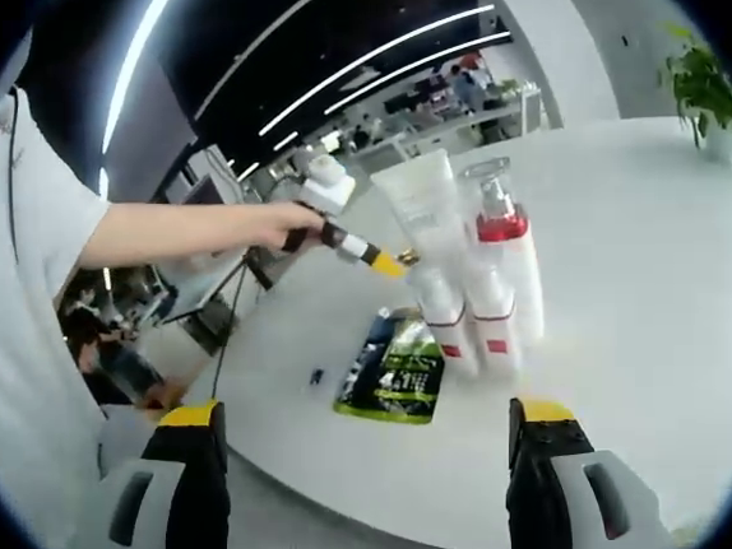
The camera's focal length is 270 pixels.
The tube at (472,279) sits 16 cm from the camera.
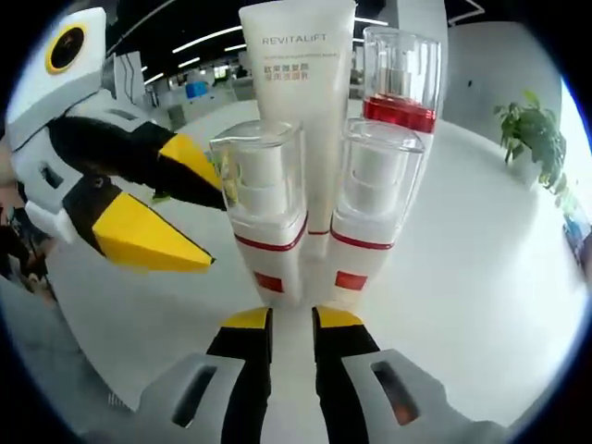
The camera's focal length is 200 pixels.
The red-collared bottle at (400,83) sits 6 cm from the camera.
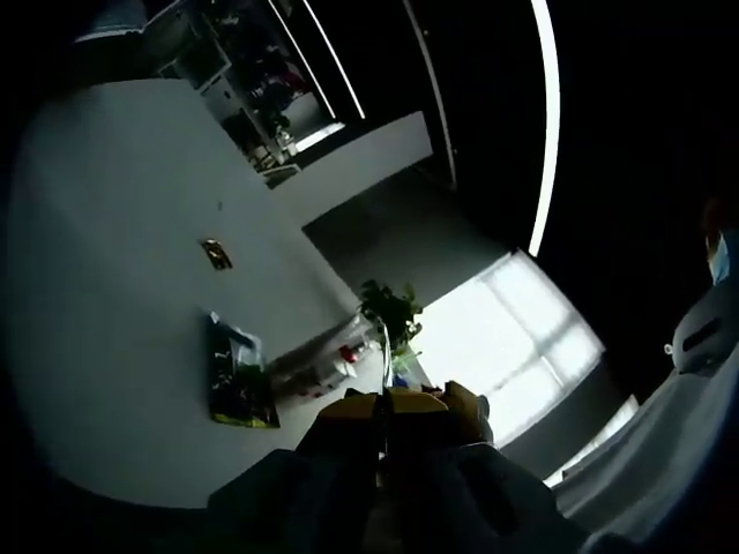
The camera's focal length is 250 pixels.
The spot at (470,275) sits 278 cm from the camera.
